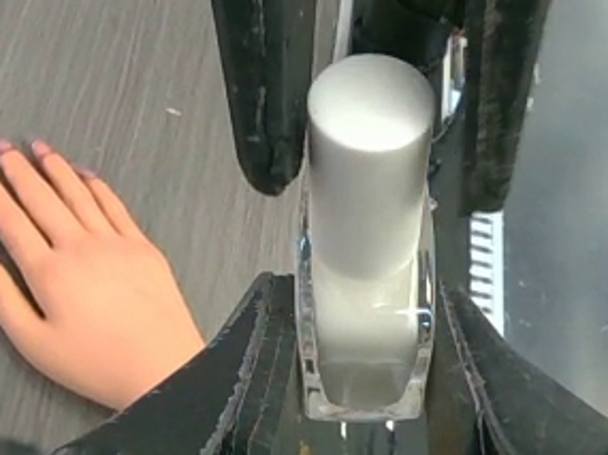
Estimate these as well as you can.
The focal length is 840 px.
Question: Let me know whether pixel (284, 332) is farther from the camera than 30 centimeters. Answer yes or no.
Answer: no

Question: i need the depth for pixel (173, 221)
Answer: ~50.0 centimeters

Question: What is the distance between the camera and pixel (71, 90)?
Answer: ~52.5 centimeters

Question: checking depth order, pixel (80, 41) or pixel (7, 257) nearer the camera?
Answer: pixel (7, 257)

